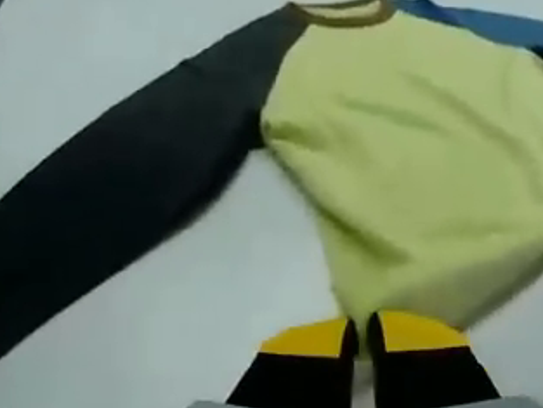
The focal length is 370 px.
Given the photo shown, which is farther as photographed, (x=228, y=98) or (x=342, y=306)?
(x=228, y=98)

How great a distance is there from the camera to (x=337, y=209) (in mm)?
211

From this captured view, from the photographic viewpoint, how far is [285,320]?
182 millimetres

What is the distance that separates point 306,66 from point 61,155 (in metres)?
0.214

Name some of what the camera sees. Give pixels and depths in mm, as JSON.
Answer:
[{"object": "white table", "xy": [136, 7], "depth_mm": 380}, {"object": "yellow shirt", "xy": [429, 153], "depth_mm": 239}]

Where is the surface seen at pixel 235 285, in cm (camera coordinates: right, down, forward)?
(-2.1, 4.3, 19.4)

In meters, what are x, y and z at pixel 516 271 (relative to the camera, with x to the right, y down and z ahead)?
(0.141, 0.046, 0.182)

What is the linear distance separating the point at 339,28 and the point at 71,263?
315 millimetres

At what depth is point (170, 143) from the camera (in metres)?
0.251

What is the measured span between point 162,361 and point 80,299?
0.199 ft

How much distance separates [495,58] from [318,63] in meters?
0.198

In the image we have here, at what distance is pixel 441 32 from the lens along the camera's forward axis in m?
0.343

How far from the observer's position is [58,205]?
22.2cm

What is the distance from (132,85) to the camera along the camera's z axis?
29.1 cm

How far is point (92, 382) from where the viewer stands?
162mm

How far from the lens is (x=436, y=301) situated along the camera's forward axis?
16.6cm

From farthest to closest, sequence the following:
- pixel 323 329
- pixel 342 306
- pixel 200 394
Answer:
pixel 342 306
pixel 200 394
pixel 323 329

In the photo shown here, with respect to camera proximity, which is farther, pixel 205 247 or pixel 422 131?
pixel 422 131
